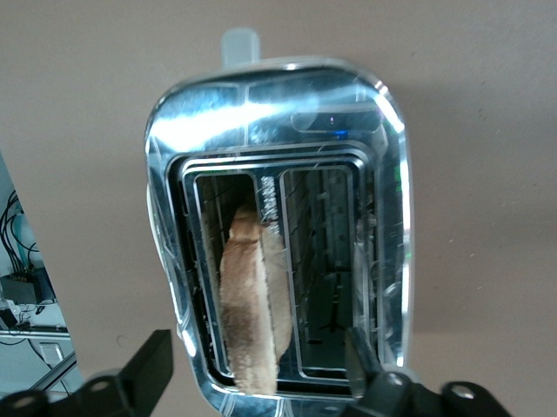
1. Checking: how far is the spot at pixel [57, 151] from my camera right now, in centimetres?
I'd estimate 41.7 centimetres.
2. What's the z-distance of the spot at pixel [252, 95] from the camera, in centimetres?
Its depth is about 17.1 centimetres.
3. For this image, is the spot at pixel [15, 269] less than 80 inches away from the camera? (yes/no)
Yes
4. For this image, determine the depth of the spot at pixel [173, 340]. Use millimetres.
Somewhere near 470 millimetres.
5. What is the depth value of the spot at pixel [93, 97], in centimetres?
Roughly 38.7 centimetres.
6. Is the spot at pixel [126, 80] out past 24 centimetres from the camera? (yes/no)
Yes
